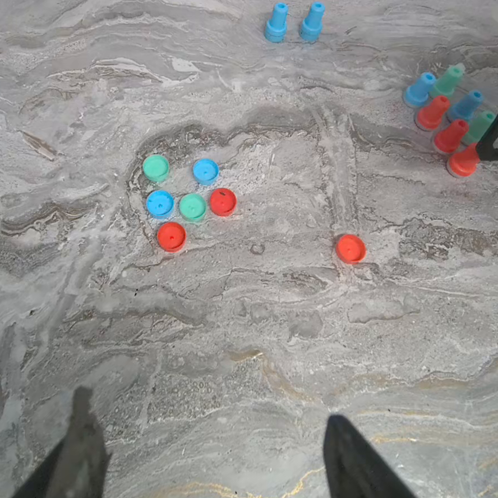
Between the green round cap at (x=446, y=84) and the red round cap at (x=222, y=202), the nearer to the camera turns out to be the red round cap.
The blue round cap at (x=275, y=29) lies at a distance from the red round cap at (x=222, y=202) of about 23.9cm.
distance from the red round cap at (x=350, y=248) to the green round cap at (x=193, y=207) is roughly 15.6cm
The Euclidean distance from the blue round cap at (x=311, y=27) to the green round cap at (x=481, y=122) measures 22.1cm.
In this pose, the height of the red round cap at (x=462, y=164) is 2.0cm.
